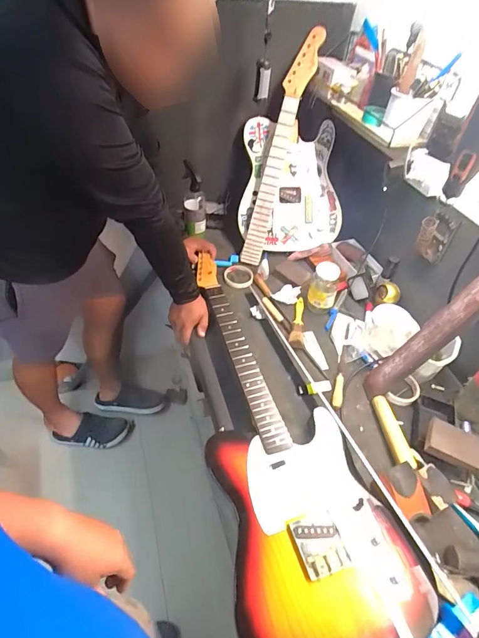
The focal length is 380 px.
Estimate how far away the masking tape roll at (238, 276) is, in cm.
111.8
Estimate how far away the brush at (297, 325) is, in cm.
100.4
